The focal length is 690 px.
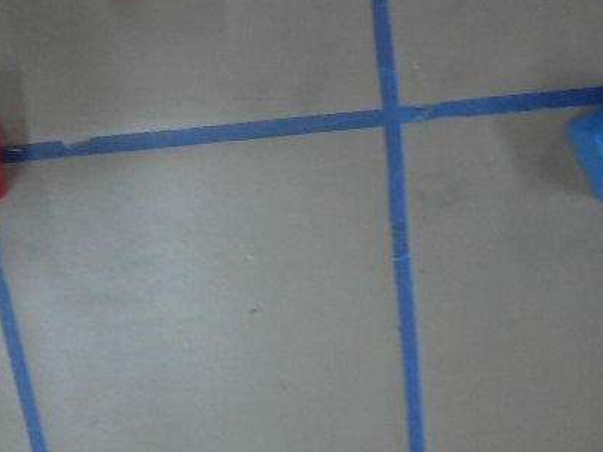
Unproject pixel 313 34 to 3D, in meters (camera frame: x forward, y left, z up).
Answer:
(0.386, -0.007, 0.106)

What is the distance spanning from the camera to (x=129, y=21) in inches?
15.28

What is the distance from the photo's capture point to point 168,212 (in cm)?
41.3

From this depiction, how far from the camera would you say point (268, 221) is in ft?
1.351

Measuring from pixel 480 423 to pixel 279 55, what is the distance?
0.262 m

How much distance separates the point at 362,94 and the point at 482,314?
0.154 metres

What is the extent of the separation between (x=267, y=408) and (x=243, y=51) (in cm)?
22.2

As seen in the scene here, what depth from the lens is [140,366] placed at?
17.21 inches

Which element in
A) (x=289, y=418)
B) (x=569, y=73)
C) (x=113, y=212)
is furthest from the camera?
(x=289, y=418)

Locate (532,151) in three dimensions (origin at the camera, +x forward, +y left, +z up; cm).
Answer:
(39.5, -13.4, 4.3)

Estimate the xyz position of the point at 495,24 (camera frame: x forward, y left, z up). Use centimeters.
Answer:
(38.0, -10.8, 11.2)

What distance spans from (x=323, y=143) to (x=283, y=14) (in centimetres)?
7.4

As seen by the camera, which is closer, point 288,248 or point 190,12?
point 190,12

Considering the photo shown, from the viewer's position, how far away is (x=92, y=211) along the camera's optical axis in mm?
414

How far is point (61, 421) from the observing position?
448 millimetres

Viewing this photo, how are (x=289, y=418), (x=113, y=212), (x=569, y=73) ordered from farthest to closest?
(x=289, y=418), (x=113, y=212), (x=569, y=73)

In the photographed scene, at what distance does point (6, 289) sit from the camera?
0.428 m

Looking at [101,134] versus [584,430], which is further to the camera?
[584,430]

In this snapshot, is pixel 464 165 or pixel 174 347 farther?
pixel 174 347

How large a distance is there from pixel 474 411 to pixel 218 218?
0.671 feet

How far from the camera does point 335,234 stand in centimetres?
41.2

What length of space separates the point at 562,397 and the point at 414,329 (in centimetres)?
10.7

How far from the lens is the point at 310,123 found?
1.304ft
